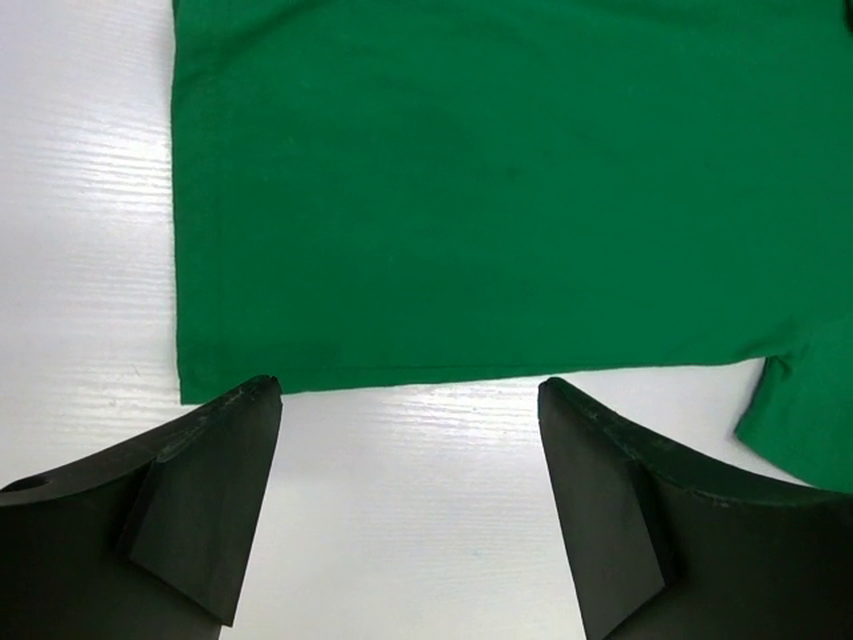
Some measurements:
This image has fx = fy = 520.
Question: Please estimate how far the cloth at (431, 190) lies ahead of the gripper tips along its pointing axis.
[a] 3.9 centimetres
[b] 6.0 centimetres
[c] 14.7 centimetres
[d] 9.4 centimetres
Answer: c

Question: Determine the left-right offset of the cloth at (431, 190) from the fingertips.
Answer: 0.7 centimetres right

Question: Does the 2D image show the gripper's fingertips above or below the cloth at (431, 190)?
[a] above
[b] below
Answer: b

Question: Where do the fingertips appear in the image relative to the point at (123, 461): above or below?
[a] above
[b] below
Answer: a

